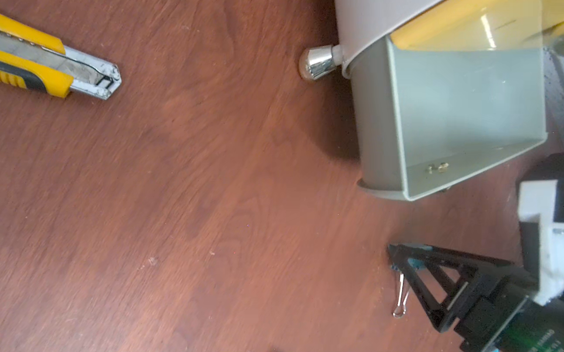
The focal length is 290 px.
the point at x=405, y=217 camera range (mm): 363
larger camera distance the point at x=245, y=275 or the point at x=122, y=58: point at x=245, y=275
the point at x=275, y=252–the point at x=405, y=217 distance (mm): 184
